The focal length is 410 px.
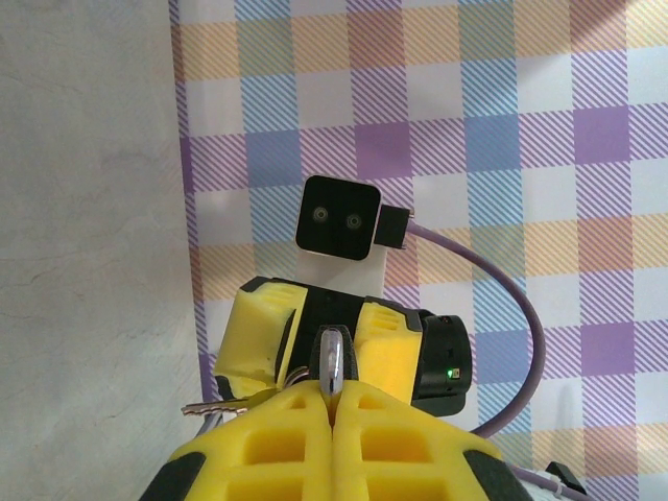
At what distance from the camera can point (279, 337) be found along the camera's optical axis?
0.142m

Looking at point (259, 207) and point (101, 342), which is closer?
point (101, 342)

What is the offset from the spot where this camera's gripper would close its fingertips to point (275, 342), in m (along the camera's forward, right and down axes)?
(0.050, -0.019, -0.004)

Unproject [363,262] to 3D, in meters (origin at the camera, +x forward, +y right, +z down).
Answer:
(0.224, 0.019, 0.006)

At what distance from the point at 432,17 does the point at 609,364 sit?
25.21 inches

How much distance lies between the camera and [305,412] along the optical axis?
7.6 cm

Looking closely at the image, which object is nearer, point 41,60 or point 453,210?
point 41,60

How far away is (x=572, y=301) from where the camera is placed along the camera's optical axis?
0.672m

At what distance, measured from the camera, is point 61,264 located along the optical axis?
0.968ft

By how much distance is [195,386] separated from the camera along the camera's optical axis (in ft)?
1.836

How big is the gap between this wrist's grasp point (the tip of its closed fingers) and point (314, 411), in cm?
1.7

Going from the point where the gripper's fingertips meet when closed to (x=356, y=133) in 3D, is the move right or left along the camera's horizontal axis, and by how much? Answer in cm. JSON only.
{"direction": "right", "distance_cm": 4.5}

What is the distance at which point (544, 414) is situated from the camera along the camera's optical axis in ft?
2.248

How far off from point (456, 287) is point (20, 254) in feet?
1.915

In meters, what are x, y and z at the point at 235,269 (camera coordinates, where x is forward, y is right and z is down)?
(0.667, -0.151, 0.029)

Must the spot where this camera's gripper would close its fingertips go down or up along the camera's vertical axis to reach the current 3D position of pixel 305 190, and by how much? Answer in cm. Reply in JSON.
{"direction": "up", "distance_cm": 6.8}

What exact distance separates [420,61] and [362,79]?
0.096 m

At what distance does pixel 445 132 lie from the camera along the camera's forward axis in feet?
2.155

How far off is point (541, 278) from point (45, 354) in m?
0.671

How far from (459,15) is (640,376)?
2.183 feet

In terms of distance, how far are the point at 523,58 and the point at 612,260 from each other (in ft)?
1.174

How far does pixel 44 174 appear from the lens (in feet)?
0.931

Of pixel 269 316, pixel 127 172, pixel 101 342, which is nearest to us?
pixel 269 316

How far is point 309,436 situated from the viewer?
0.226ft

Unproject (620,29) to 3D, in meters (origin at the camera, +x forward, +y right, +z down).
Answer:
(0.646, 0.465, -0.353)

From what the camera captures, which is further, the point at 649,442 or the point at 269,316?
the point at 649,442

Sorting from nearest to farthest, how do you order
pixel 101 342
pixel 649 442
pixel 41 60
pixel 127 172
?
pixel 41 60
pixel 101 342
pixel 127 172
pixel 649 442
